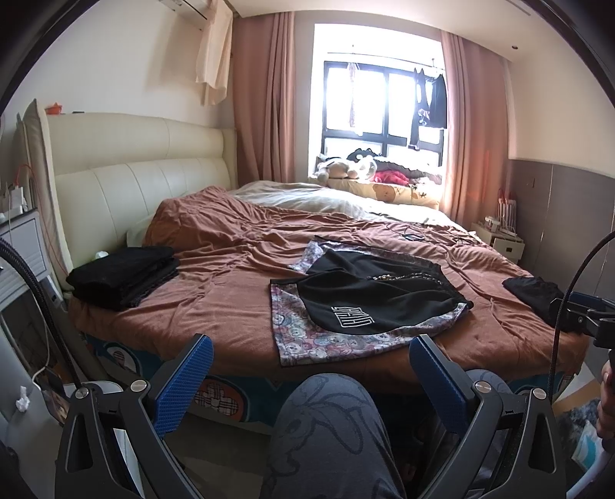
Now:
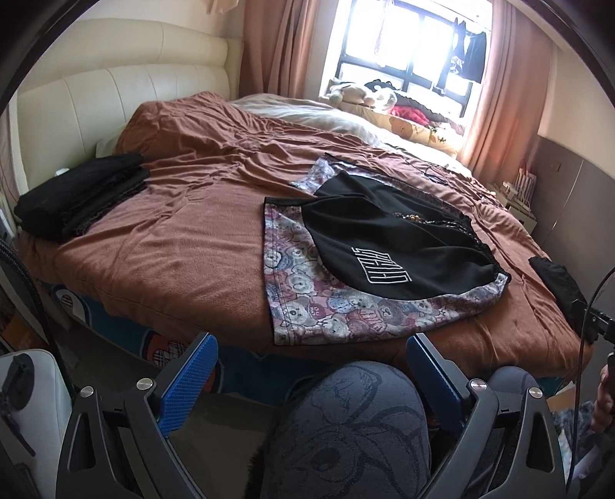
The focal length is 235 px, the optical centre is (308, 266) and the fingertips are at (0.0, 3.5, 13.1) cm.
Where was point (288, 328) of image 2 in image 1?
[288, 355]
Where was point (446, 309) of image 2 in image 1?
[402, 337]
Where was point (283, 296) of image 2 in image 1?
[285, 340]
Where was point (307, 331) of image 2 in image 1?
[300, 356]
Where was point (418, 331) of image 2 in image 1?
[376, 352]
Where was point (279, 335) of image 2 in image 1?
[283, 359]
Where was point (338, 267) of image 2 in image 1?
[321, 320]
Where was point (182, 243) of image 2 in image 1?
[217, 314]
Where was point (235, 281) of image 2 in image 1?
[255, 334]
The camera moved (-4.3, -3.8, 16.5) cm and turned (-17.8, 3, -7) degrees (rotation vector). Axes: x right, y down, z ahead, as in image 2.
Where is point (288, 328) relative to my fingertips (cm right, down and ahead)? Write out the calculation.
Same point in image 1: (288, 355)
Lens distortion: too large to triangulate
Estimated depth ≈ 22.4 cm
Right of the camera ≈ -2.0 cm
Down from the camera ≈ 6.1 cm
From the fingertips = (right, down, depth) - fingertips = (-2.0, 6.1, 22.4) - (0.0, 3.5, 13.1) = (-2.0, 2.6, 9.3) cm
Is that point where the fingertips would close? no
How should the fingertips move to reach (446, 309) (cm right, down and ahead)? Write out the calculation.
Same point in image 1: (402, 337)
Lens distortion: too large to triangulate
Estimated depth ≈ 28.4 cm
Right of the camera ≈ 19.3 cm
Down from the camera ≈ 6.1 cm
From the fingertips = (right, down, depth) - fingertips = (19.3, 6.1, 28.4) - (0.0, 3.5, 13.1) = (19.3, 2.6, 15.3) cm
Is that point where the fingertips would close? no
